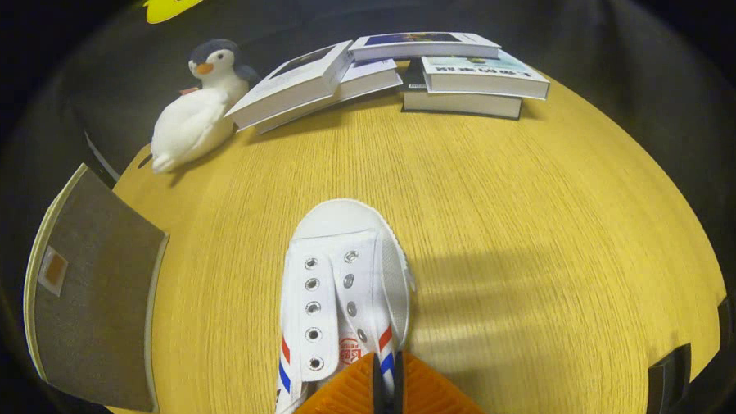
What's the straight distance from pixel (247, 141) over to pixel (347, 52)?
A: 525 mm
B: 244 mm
B: 244 mm
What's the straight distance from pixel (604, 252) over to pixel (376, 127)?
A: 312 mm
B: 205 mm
A: 312 mm
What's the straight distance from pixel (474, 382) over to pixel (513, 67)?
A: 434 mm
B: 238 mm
A: 434 mm
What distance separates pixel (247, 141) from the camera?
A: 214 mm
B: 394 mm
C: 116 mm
B: 394 mm
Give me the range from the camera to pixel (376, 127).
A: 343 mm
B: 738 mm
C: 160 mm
A: 343 mm
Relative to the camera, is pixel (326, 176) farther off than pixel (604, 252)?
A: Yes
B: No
A: Yes
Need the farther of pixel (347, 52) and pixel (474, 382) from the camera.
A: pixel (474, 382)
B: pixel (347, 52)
B: pixel (347, 52)
